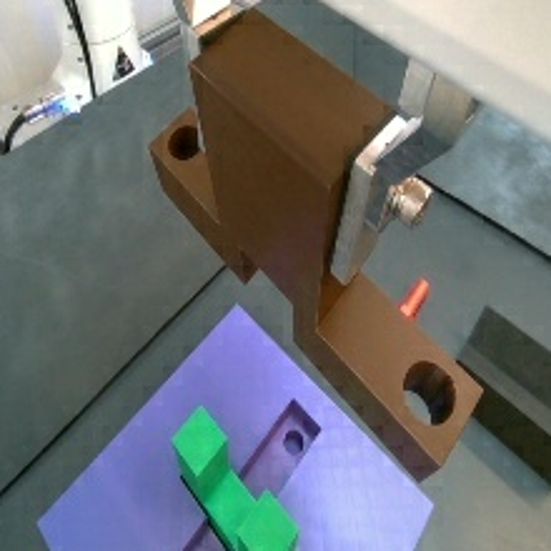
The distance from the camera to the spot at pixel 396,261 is 53.4 cm.
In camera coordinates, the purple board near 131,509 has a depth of 31.5 cm.
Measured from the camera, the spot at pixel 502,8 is 5.7 cm away.
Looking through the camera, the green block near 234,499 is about 31.3 cm away.
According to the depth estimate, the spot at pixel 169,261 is 46.6 cm from the camera.
